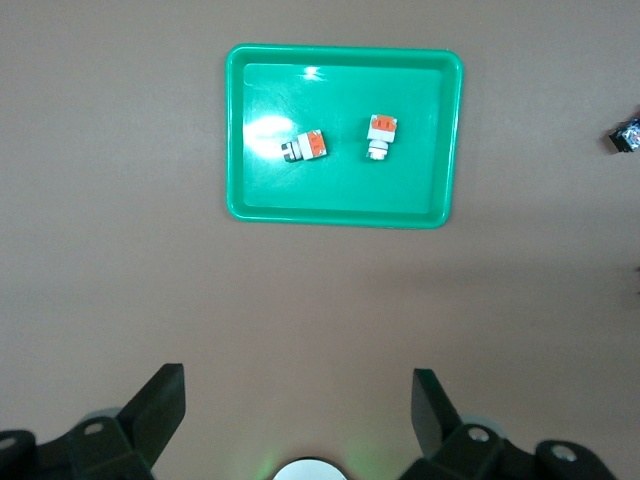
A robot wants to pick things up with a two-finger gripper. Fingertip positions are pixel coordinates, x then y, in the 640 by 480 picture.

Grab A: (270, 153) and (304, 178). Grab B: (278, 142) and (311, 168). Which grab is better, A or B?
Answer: B

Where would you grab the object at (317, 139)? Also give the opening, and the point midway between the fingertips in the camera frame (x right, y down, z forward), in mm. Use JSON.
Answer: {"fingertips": [[298, 129], [309, 166]], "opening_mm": 57, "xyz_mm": [-29, -145, 584]}

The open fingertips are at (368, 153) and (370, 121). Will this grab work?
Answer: No

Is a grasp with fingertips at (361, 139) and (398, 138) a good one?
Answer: Yes

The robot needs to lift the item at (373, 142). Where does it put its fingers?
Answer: [[360, 137], [397, 140]]

